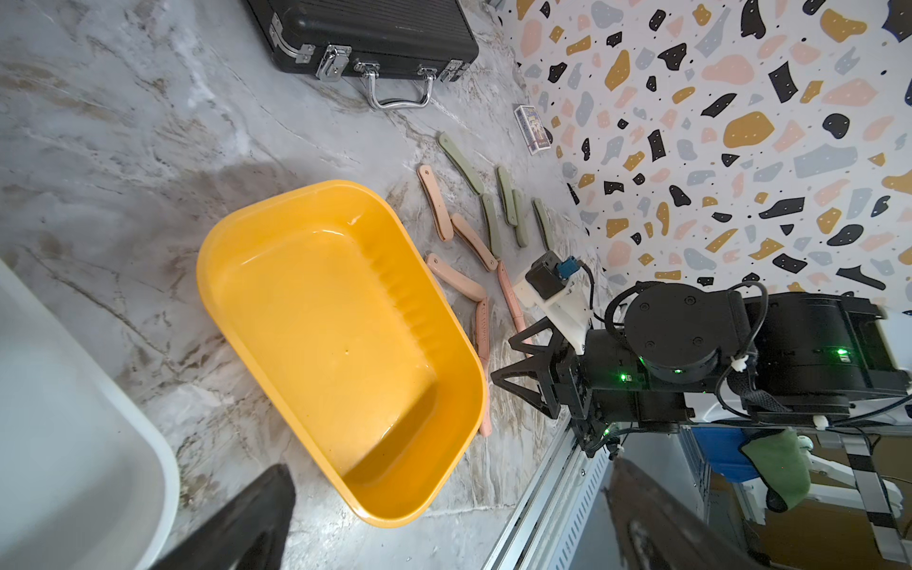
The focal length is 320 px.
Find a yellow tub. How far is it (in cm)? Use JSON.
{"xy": [324, 299], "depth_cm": 29.2}
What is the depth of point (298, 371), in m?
0.264
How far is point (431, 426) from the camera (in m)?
0.323
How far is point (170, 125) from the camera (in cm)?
24.9
